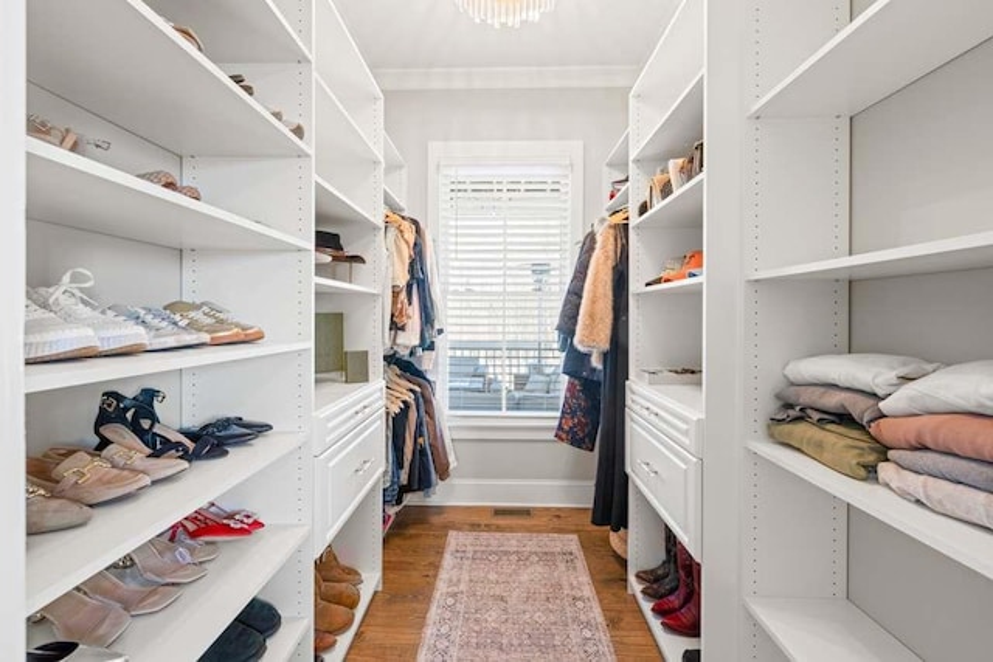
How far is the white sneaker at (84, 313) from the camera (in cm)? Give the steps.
Edges: (58, 280), (145, 350)
True size across the line of sight ≈ 18.2 cm
Size in pixels = sqrt((145 - 58)^2 + (350 - 280)^2) = 112 px
Focal length ≈ 520 px
Distance = focal length * true size / size in pixels = 520 * 18.2 / 112 = 84.5 cm
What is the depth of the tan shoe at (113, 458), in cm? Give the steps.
Edges: (53, 447), (182, 472)
True size across the line of sight ≈ 26.2 cm
Size in pixels = sqrt((182 - 53)^2 + (472 - 447)^2) = 131 px
Distance = focal length * true size / size in pixels = 520 * 26.2 / 131 = 104.0 cm
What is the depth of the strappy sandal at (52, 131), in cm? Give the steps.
Edges: (26, 123), (79, 143)
True size across the line of sight ≈ 9.0 cm
Size in pixels = sqrt((79 - 26)^2 + (143 - 123)^2) = 57 px
Distance = focal length * true size / size in pixels = 520 * 9.0 / 57 = 82.1 cm
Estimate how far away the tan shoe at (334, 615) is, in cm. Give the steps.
Edges: (314, 617), (354, 617)
True size across the line of sight ≈ 13.7 cm
Size in pixels = 354 - 314 = 40 px
Distance = focal length * true size / size in pixels = 520 * 13.7 / 40 = 178.1 cm
